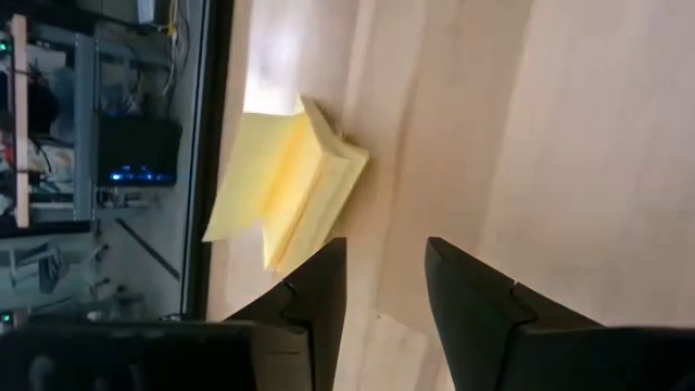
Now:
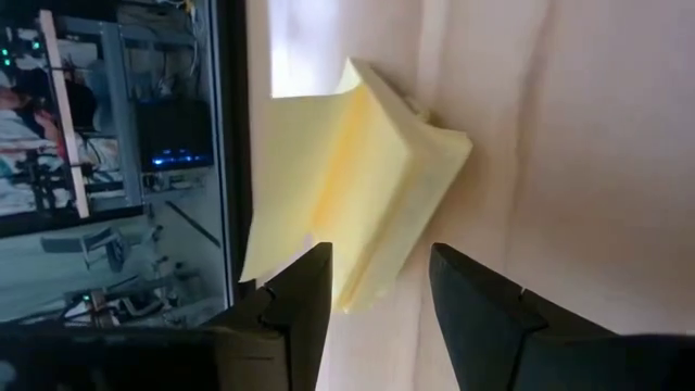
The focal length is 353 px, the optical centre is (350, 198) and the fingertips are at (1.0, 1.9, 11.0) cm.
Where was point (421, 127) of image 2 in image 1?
[336, 140]
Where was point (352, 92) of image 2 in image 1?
[297, 116]
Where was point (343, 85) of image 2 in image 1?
[295, 110]
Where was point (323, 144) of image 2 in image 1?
[276, 149]
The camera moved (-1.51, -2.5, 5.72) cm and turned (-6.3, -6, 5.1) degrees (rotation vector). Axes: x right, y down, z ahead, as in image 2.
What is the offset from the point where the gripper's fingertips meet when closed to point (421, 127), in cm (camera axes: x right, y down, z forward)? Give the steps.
In image 1: (336, 140)
Lens distortion: small
Corrected for the turn = (336, 140) rotated by (6.3, 6, -5.1) degrees = (366, 99)
Shift in x = 366 − 421 = -55 px
Pixels from centre = 366 − 350 = 16 px
Depth = (focal length × move right − pixels from centre × move ahead) / shift = (353 × (-1.51) − 16 × 5.72) / (-55) = (-533.03 − 91.52) / (-55) = -624.55 / (-55) = 11.4 cm
Right of the camera = (x − centre x) × depth / focal length = (421 − 350) × 11.4 / 353 = 2.3 cm
Down from the camera = (y − centre y) × depth / focal length = (127 − 198) × 11.4 / 353 = -2.3 cm
From the fingertips = (right, down, depth) − fingertips = (2.3, -2.3, 11.4) − (1.0, 1.9, 11.0) = (1.3, -4.2, 0.4) cm
Between the fingers? no
